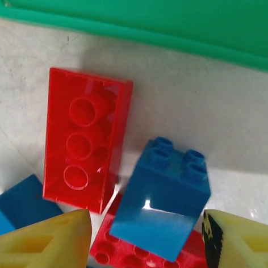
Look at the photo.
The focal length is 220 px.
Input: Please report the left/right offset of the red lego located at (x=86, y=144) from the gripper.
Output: Left: 1.0 inches
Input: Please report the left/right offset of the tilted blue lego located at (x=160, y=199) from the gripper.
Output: Right: 0.2 inches
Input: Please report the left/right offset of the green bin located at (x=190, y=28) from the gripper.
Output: Right: 0.5 inches
